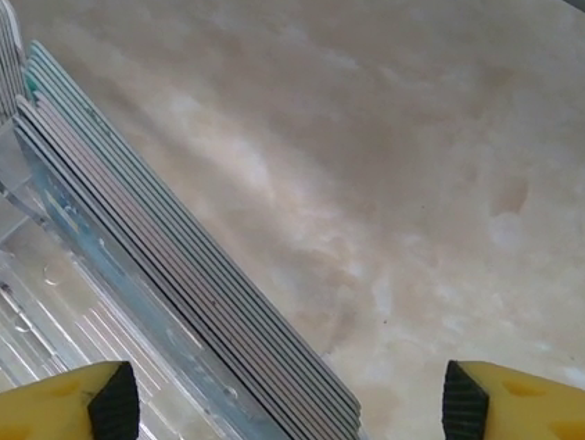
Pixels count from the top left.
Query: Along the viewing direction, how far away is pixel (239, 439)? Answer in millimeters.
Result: Roughly 206 millimeters from the viewpoint.
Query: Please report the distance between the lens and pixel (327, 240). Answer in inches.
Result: About 8.3 inches from the camera.
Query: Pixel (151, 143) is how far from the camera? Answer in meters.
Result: Pixel (151, 143) sits about 0.212 meters away.
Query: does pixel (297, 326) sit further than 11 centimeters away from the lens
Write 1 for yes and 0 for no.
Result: 1
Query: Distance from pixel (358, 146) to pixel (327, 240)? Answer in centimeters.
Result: Around 3.9 centimeters.
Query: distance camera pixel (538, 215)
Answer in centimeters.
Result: About 21.3 centimeters.
